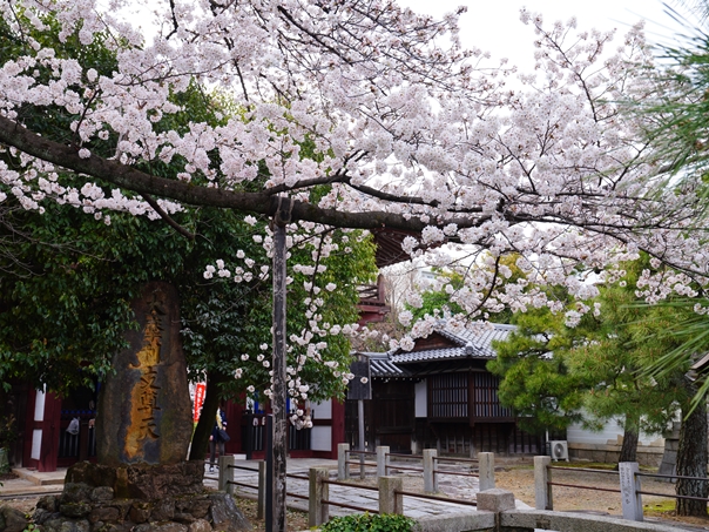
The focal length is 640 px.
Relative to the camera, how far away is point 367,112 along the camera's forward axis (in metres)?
5.82

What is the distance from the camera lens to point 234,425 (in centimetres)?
1958

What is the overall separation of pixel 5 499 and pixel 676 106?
12328mm

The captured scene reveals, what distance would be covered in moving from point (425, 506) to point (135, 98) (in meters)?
8.47

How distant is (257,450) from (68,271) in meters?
13.3

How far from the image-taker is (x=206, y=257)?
920cm

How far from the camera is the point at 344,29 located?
19.8 feet

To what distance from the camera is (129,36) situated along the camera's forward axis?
19.1ft

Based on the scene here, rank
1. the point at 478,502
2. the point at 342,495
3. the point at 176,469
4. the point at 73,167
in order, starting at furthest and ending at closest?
the point at 342,495
the point at 176,469
the point at 478,502
the point at 73,167

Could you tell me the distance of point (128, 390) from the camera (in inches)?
332

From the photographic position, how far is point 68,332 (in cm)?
828

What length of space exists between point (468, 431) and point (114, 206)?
17.1m

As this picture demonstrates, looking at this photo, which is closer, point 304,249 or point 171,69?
point 171,69

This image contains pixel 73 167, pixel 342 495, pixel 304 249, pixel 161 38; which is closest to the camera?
pixel 73 167

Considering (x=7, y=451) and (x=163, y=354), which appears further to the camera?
(x=7, y=451)

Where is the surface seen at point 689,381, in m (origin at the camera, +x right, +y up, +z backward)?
(5.98, -2.05, -11.43)

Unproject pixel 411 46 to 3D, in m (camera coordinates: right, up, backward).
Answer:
(0.56, 2.16, -6.30)

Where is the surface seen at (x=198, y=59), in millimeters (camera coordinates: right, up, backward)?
(-1378, 1831, -5680)

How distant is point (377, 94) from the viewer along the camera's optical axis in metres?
5.82

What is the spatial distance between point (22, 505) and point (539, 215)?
970cm

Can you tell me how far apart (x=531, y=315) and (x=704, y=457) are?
6875mm

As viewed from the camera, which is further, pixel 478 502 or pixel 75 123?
pixel 478 502

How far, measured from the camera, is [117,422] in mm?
8344
